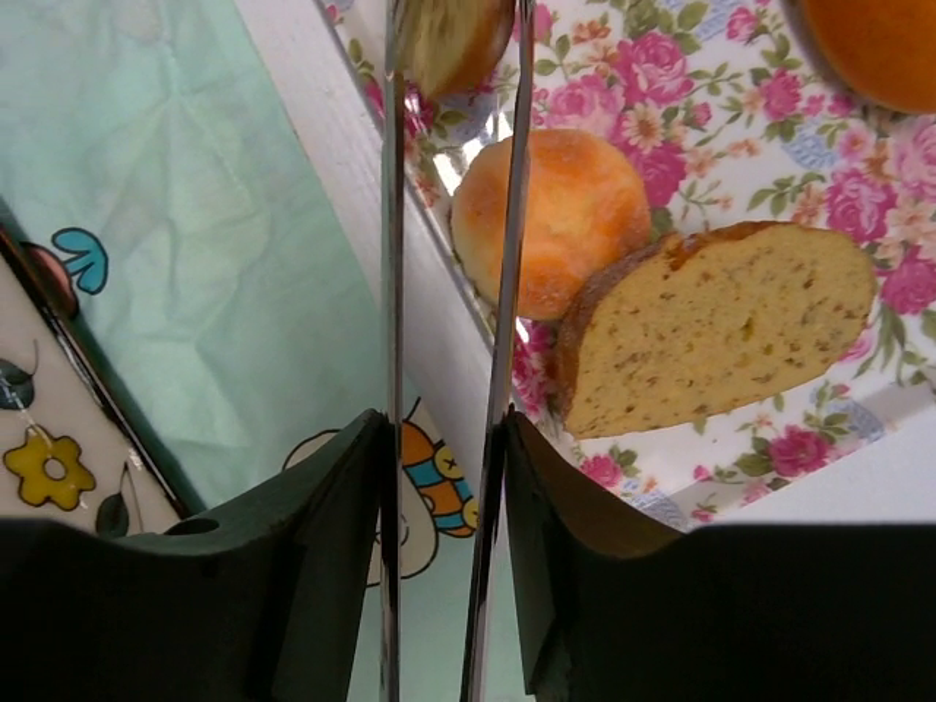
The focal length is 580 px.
In cm, what is the displacement from the camera's optical center to the speckled olive-brown loaf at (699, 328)? Use the axes x right, y down, z forward. (7.5, -1.0, 18.4)
